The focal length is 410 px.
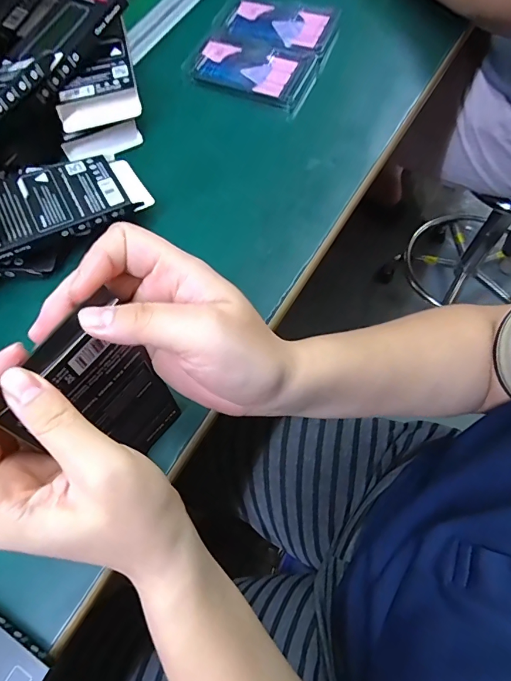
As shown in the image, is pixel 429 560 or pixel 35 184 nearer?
pixel 429 560

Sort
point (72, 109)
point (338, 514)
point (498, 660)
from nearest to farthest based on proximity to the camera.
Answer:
point (498, 660)
point (72, 109)
point (338, 514)

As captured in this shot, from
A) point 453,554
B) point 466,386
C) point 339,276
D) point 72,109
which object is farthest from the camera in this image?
point 339,276

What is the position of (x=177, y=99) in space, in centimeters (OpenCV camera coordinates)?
(-8.3, -24.8, 45.7)

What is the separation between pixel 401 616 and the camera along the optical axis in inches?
9.72

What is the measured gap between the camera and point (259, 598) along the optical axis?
0.45 m

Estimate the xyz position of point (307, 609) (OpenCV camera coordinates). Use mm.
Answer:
(58, 303, 438)

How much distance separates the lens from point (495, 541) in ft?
0.72

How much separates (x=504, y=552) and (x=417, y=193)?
1.15 m

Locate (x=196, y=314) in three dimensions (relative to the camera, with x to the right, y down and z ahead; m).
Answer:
(-0.027, -0.010, 0.184)

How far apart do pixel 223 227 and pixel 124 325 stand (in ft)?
0.76

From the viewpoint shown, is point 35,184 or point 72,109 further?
point 72,109

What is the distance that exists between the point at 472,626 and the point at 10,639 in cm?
26.8

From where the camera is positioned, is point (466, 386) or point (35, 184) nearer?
point (466, 386)

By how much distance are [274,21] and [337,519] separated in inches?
22.16

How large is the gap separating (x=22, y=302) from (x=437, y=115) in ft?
2.40

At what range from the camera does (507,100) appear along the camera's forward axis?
24.10 inches

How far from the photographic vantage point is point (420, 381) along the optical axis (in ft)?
0.97

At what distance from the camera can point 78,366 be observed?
195 millimetres

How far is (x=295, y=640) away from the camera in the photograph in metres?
0.41

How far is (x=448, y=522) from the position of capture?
24.4 cm

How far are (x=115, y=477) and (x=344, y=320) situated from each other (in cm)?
103.4

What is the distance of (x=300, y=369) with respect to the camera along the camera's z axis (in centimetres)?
22.5
